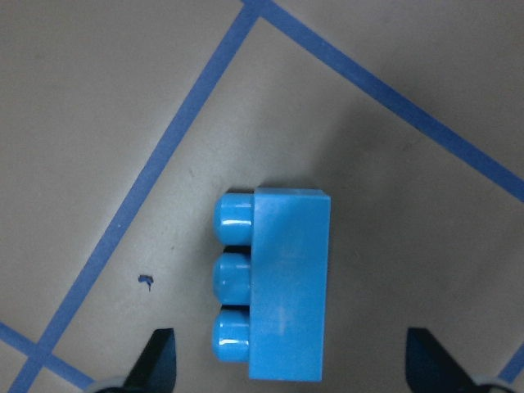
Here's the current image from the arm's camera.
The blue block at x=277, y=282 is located 3 cm from the end effector's fingertips.
